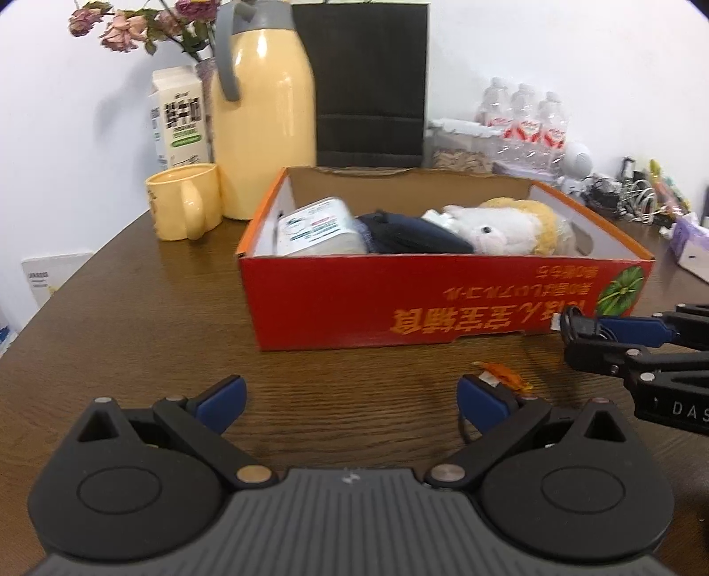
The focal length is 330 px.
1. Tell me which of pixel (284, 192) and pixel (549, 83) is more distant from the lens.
pixel (549, 83)
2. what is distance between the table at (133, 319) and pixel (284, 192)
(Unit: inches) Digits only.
7.6
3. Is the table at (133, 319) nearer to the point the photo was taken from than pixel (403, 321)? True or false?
False.
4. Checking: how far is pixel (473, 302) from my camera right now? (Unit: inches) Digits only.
7.8
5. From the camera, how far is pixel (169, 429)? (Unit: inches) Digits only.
2.9
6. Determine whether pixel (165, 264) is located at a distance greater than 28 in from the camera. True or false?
False.
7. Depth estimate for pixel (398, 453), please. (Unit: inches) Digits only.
6.0
